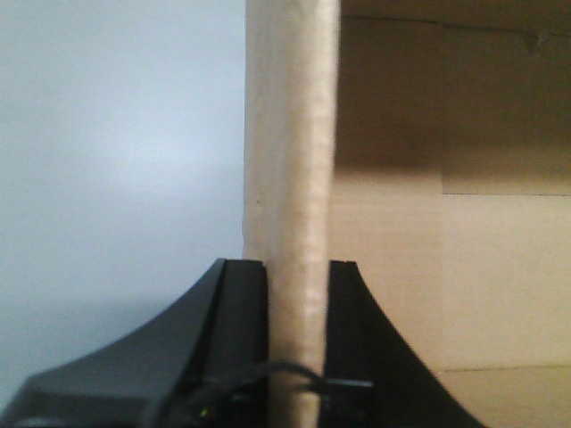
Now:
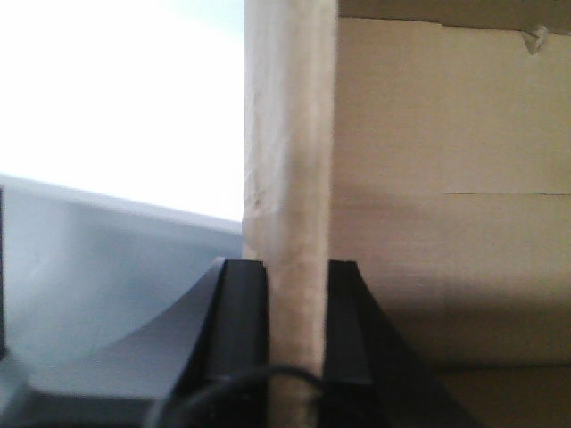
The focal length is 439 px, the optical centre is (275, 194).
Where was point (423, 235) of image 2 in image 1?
[424, 236]
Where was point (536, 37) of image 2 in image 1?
[536, 39]
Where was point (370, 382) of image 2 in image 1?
on the gripper
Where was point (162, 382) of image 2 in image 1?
on the gripper
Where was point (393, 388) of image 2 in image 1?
on the gripper
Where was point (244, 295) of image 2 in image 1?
on the gripper
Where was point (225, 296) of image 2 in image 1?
on the gripper
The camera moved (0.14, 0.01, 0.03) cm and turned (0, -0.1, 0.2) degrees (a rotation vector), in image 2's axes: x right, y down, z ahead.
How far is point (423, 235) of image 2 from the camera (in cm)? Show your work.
Match in image 1: (424, 236)
Lens distortion: small
Without the rotation = (424, 236) rotated by (0, 0.1, -0.2) degrees = (425, 236)
Shift in x = 425 - 423 = 2 px, too small to triangulate
Depth ~ 31.6 cm
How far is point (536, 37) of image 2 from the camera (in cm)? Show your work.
Match in image 1: (536, 39)
Lens distortion: small
Without the rotation = (536, 39) rotated by (0, 0.1, -0.2) degrees = (536, 38)
Shift in y = 38 - 37 = 1 px, too small to triangulate
Depth ~ 33.4 cm
